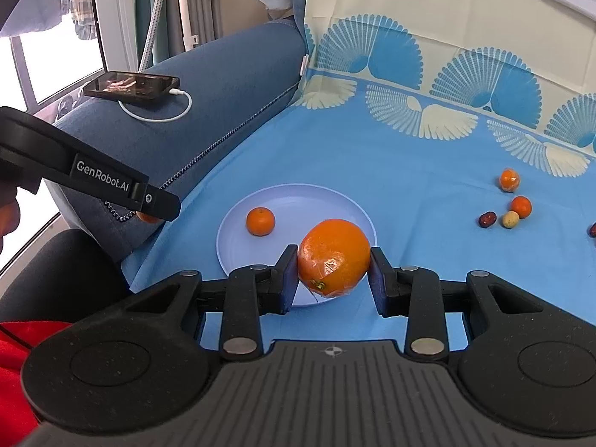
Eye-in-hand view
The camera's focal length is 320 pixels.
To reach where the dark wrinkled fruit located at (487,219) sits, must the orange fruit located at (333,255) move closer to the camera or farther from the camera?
farther
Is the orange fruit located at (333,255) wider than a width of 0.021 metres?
Yes
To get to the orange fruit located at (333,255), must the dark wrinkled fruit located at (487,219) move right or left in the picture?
left
